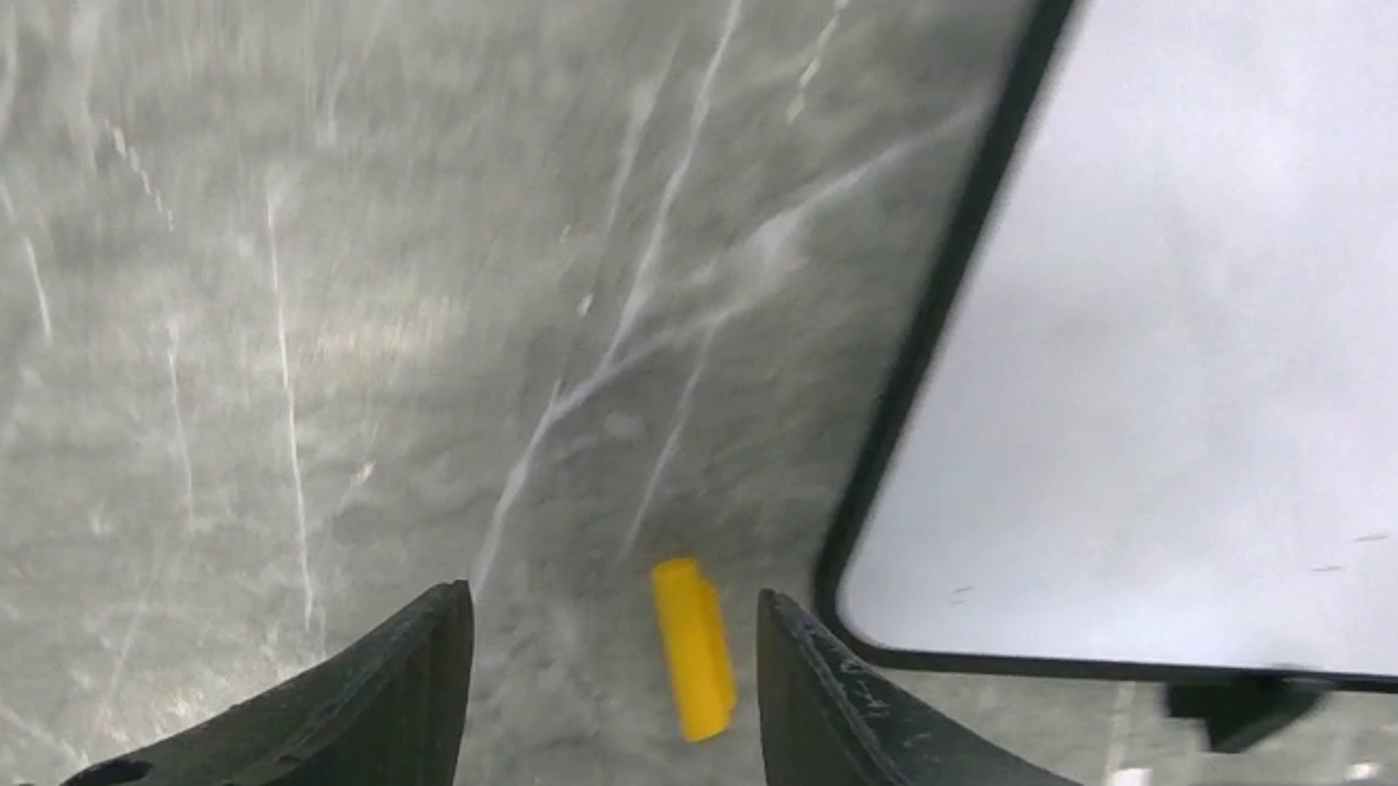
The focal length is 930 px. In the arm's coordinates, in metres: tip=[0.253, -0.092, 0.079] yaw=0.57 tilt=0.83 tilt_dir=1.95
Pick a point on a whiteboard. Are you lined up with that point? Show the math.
Whiteboard: pixel (1227, 471)
Spot straight below the gripper: (564, 552)
Offset right in the picture ≈ 0.122 m
Offset up in the picture ≈ 0.022 m
Picture right, in the arm's axes = (cos(yaw), sin(yaw)) = (cos(0.57), sin(0.57)) = (0.842, 0.540)
Picture up, in the arm's axes = (-sin(yaw), cos(yaw)) = (-0.540, 0.842)
Move = offset right × picture right + offset up × picture up = 0.122 × (0.842, 0.540) + 0.022 × (-0.540, 0.842) = (0.091, 0.084) m
Target = tip + move = (0.253, -0.092) + (0.091, 0.084) = (0.344, -0.008) m
Length of the move = √(0.091² + 0.084²) = 0.124 m
Lined up (within 0.02 m)? 0.124 ≥ 0.02, so no
